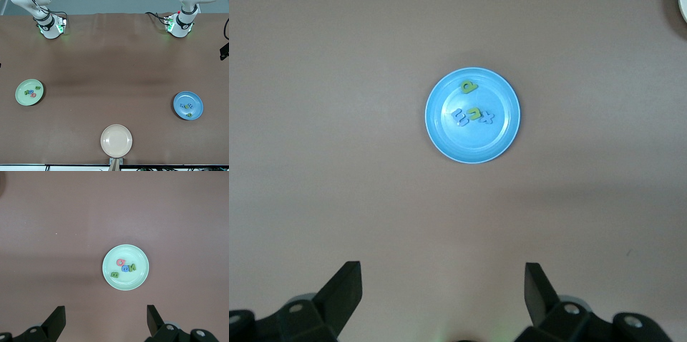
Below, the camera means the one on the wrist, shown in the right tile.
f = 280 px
<question>Looking at the blue plate at (472, 144), how wide is it (inches)?</question>
<answer>about 7.9 inches</answer>
